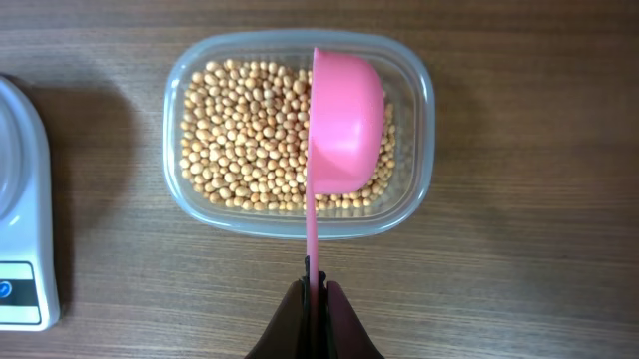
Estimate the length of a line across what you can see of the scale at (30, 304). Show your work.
Physical size ≈ 18.9 cm
Edges: (29, 101), (29, 330)
Size in pixels = 330 − 101 = 229 px
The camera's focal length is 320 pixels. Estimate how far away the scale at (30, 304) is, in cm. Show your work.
Depth = focal length × physical size / size in pixels = 320 × 18.9 / 229 = 26.4 cm
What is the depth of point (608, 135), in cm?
24.3
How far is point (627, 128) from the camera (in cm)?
24.2
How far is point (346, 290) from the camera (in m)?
0.260
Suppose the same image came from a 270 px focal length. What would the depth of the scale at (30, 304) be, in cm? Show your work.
Depth = focal length × physical size / size in pixels = 270 × 18.9 / 229 = 22.3 cm
